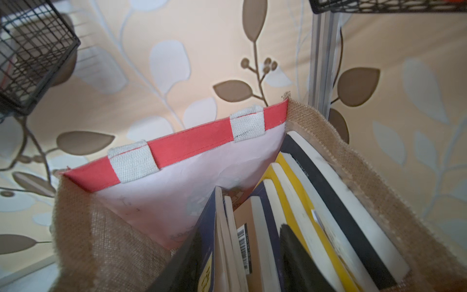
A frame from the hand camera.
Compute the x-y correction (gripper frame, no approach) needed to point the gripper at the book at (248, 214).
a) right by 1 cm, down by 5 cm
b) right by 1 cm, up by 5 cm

a) right by 1 cm, down by 5 cm

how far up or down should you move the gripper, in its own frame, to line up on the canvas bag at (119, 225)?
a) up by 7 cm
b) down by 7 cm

b) down by 7 cm

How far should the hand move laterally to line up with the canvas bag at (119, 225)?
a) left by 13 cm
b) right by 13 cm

a) left by 13 cm

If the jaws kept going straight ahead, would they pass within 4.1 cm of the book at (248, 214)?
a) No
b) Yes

a) No

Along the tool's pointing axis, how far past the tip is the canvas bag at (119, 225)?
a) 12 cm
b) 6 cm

b) 6 cm

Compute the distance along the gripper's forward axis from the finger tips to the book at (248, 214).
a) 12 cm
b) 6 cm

b) 6 cm

